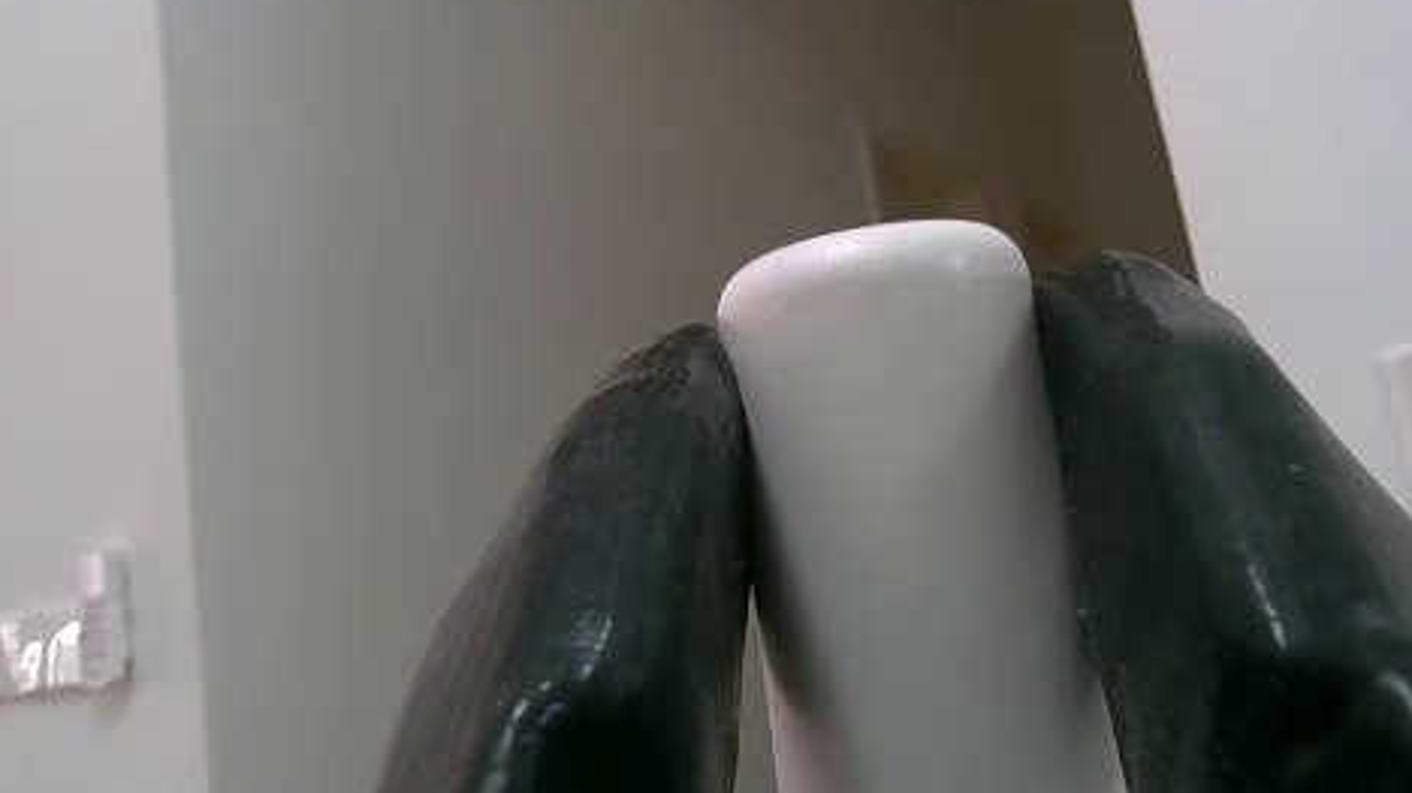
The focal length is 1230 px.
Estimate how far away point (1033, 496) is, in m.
0.087
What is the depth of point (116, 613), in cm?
106.4
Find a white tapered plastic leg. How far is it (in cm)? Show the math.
Location: (951, 791)
Endpoints: (771, 646), (1068, 597)
Size in pixels = √((1068 − 771)² + (646 − 597)²) = 301 px
Actual size ≈ 2.3 cm
Depth = focal length × actual size / size in pixels = 1230 × 2.3 / 301 = 9.4 cm
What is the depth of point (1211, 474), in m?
0.066
